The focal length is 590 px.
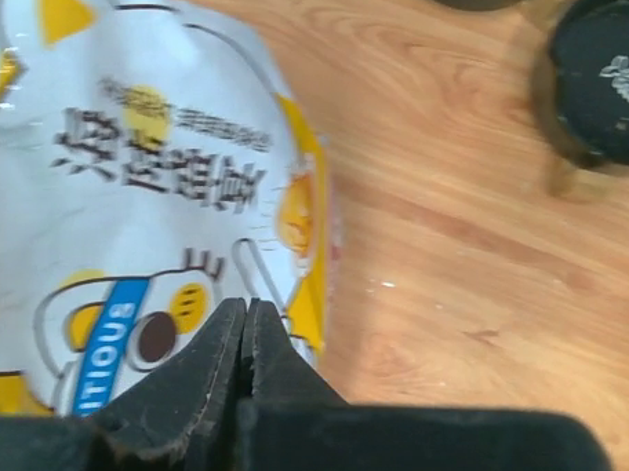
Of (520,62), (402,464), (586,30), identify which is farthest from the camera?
(520,62)

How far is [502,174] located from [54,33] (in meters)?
0.328

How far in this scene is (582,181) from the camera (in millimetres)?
382

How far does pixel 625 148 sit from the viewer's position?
1.319 ft

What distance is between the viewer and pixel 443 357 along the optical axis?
1.394 feet

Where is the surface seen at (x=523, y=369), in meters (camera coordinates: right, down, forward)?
(0.144, 0.094, 0.424)

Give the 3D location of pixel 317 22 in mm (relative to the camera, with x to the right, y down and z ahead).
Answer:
(2, -156, 436)

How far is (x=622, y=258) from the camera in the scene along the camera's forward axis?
1.395ft

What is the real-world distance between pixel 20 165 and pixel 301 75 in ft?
0.952

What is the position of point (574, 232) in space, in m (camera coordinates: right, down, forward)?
(0.179, -0.002, 0.426)

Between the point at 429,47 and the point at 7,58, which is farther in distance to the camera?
the point at 429,47

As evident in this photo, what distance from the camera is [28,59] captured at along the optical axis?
17.4 centimetres

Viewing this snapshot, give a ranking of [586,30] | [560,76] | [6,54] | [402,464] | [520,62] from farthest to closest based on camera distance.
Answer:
[520,62] → [586,30] → [560,76] → [6,54] → [402,464]

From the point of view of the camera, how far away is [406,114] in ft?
1.417

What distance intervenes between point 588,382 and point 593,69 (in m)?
0.211

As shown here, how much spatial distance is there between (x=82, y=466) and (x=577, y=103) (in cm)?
42.3

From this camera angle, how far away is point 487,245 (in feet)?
1.402

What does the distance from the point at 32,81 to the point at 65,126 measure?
0.054 feet

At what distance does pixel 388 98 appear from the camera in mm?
432

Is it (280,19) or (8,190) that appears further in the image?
(280,19)

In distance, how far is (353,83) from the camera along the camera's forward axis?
0.433 m

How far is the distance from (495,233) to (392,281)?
0.261 feet

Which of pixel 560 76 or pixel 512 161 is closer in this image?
pixel 560 76
